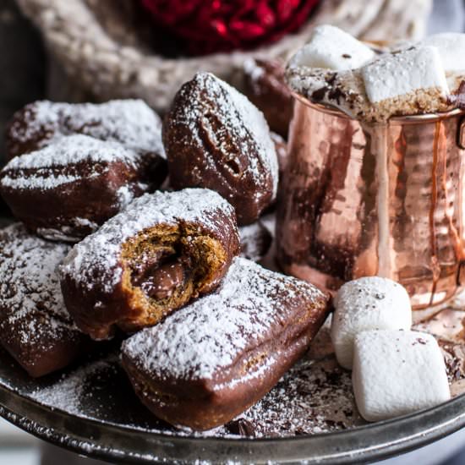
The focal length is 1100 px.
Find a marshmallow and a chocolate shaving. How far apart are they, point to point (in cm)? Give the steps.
Marshmallow: pixel (397, 374), depth ≈ 30.7 cm
Chocolate shaving: pixel (241, 428), depth ≈ 30.6 cm
Offset in the image plane ≈ 4.6 cm
Depth offset = 30.7 − 30.6 = 0.1 cm
Straight-line distance = √(offset in the image plane² + depth offset²) = √(4.6² + 0.1²) = 4.6 cm
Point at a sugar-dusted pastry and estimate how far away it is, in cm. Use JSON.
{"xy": [224, 346], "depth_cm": 29.9}
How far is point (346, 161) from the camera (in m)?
0.35
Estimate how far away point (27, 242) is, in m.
0.35
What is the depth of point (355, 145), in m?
0.34
